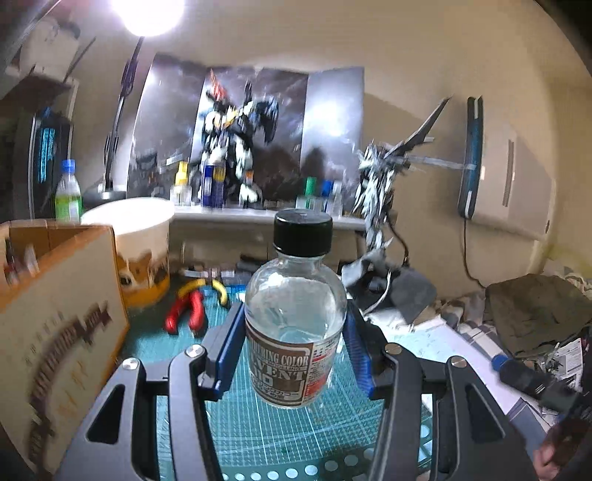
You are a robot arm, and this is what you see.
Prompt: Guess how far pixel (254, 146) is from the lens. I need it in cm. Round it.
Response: ~53 centimeters.

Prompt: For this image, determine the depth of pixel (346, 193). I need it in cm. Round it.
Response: ~51 centimeters.

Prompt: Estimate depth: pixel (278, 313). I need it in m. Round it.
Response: ~0.09 meters.

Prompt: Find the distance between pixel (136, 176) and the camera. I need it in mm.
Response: ~382 millimeters.

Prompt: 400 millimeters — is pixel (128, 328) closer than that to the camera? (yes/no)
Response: Yes.

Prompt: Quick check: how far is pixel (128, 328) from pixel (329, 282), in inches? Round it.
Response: ~13 inches.

